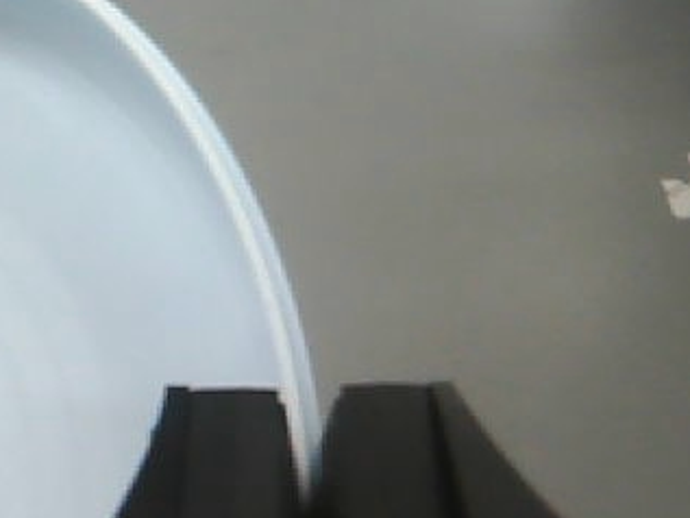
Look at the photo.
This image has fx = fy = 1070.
What's the 3D distance point [682, 401] to point [423, 81], in inches? Digits only.
25.4
Could you work out the distance between point [199, 203] and point [164, 275], in inches? Digits only.
0.5
How much more depth does point [654, 249] have than point [70, 214], in inches? Digits only.
48.6
